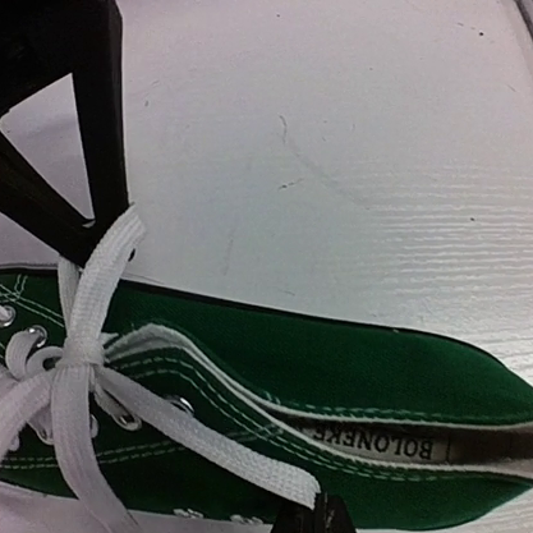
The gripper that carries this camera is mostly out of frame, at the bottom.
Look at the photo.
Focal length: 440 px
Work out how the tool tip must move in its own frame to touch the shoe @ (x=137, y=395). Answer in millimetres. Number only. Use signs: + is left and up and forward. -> (44, 22, 14)
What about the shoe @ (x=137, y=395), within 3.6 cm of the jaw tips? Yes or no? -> No
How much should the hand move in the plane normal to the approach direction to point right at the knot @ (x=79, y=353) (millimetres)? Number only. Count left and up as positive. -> (60, 31)
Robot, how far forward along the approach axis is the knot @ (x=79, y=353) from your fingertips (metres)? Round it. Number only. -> 0.02
